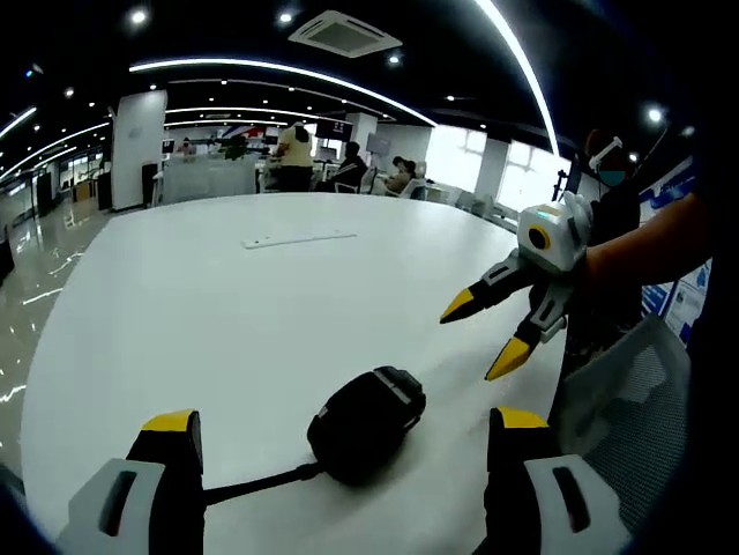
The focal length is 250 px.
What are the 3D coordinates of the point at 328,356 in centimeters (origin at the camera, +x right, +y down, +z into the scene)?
(-3.1, 7.1, 25.8)

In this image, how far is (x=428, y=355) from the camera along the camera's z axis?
0.930ft

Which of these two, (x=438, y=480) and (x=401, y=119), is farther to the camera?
(x=401, y=119)

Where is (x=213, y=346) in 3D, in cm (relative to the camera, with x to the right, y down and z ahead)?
(-16.0, 6.1, 23.5)

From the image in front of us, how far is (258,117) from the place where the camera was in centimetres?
505.2

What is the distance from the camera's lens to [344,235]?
58.9cm

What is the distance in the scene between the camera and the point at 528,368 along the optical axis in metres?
0.28

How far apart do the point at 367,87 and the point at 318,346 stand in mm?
5702

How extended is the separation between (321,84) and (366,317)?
5827 mm

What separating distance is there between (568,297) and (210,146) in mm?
6492

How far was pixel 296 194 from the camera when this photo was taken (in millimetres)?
935

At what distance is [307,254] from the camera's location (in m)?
0.46

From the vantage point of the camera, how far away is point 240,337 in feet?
0.84

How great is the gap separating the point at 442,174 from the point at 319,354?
6.79 metres

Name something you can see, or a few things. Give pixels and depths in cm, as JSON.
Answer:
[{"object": "thin black strap", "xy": [254, 483], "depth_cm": 12.9}, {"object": "black tape measure", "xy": [368, 423], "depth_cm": 13.1}]

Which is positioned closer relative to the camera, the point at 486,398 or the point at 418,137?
the point at 486,398

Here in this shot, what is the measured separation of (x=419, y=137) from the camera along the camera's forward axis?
585.2 centimetres

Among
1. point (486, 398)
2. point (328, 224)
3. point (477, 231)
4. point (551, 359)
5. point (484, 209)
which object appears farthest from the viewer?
point (484, 209)
